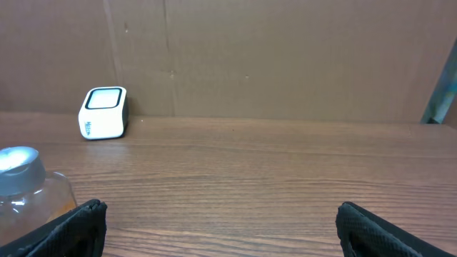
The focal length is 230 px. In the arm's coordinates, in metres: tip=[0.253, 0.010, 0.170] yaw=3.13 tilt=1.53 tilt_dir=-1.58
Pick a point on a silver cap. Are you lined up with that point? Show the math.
Silver cap: pixel (23, 172)
Where the gripper would land if lowered vertically: below the image
Gap right in the image: about -0.146 m
Gap up in the image: about 0.062 m
Image right, in the arm's axes = (cos(yaw), sin(yaw)) = (cos(3.13), sin(3.13)) = (-1.000, 0.012)
Image up, in the arm's axes = (-sin(yaw), cos(yaw)) = (-0.012, -1.000)
Move = gap right * image right + gap up * image up = -0.146 * (-1.000, 0.012) + 0.062 * (-0.012, -1.000) = (0.145, -0.064) m
Target = tip + move = (0.253, 0.010) + (0.145, -0.064) = (0.398, -0.054) m
Distance to move = sqrt(0.145^2 + (-0.064)^2) = 0.158 m
Lined up (within 0.02 m)? 0.158 >= 0.02, so no
